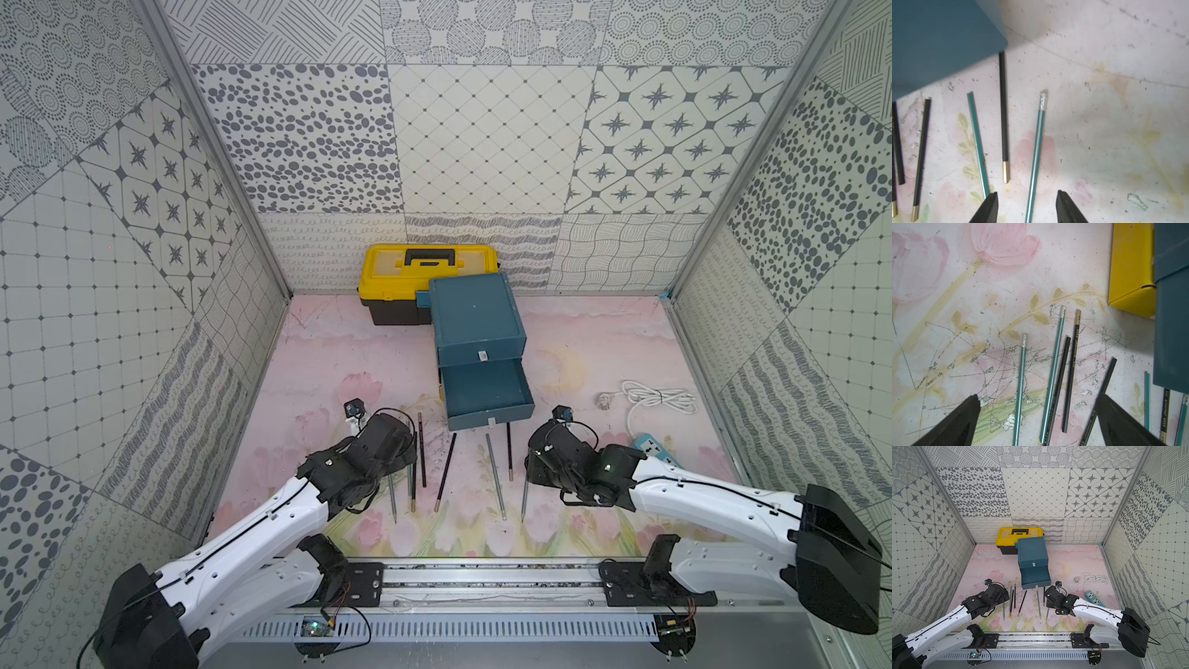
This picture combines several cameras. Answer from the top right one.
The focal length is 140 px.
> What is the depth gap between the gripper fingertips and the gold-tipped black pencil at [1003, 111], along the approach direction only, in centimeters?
About 9.4 cm, forward only.
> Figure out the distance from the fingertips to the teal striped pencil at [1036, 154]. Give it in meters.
Distance is 0.067 m.
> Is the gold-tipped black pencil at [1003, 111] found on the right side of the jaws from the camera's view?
No
